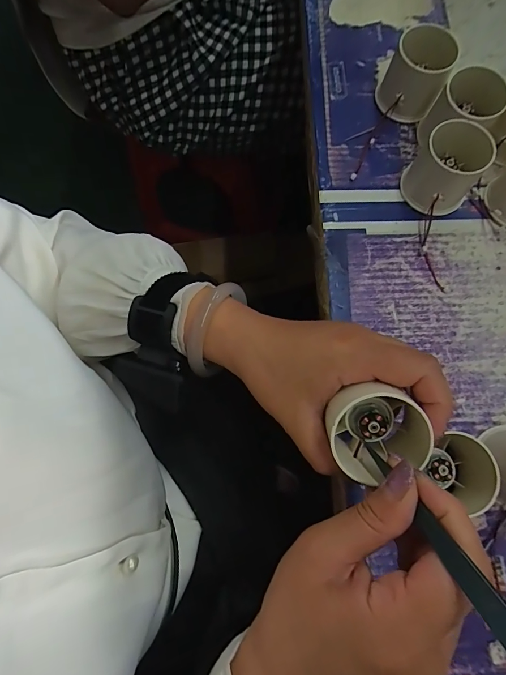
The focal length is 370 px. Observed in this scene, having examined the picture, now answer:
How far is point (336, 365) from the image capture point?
0.655 ft

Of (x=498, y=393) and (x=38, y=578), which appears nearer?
(x=38, y=578)

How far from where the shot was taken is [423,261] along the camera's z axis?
31.4 cm

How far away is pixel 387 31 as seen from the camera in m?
0.375

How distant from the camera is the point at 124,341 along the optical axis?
28.6 centimetres

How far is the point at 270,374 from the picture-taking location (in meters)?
0.215

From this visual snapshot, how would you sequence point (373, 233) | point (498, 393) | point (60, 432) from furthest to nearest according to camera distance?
1. point (373, 233)
2. point (498, 393)
3. point (60, 432)

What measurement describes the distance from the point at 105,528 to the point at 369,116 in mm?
394

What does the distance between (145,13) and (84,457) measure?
0.533 m

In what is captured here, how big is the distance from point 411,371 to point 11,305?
20.4cm

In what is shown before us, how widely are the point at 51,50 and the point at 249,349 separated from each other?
61.8 cm

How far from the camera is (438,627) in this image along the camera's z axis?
0.437 feet

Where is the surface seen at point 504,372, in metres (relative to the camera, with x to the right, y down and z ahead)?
(0.200, 0.028, 0.292)

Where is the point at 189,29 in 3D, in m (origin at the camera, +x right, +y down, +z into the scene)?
(-0.080, -0.391, 0.466)

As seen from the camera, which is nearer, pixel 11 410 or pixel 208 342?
pixel 11 410

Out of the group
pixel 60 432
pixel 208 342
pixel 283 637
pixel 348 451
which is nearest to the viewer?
pixel 283 637

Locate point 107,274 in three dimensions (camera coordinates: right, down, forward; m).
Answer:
(-0.104, -0.045, 0.264)

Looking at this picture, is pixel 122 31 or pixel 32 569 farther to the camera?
pixel 122 31

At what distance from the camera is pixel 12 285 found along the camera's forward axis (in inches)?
7.31

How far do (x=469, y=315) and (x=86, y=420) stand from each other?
295mm

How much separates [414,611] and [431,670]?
0.084 ft

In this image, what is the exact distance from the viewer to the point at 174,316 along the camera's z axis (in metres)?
0.253

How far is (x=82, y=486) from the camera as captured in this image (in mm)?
191
